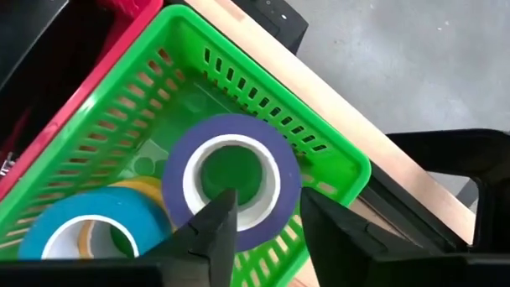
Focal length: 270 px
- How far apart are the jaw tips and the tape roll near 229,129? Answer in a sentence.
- The tape roll near 229,129 lies roughly 34 millimetres from the fingertips.
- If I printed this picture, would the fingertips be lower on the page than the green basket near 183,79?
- Yes.
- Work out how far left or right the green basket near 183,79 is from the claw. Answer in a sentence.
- The sideways correction needed to align the end effector with the green basket is 47 millimetres to the left.
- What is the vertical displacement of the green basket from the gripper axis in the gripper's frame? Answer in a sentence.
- In the wrist view, the vertical jog that puts the tool tip in line with the green basket is 39 millimetres up.
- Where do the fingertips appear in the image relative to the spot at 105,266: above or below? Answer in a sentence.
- In the image, the fingertips are above the spot at 105,266.
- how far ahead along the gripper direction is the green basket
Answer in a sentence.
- The along-axis distance from the fingertips to the green basket works out to 67 millimetres.
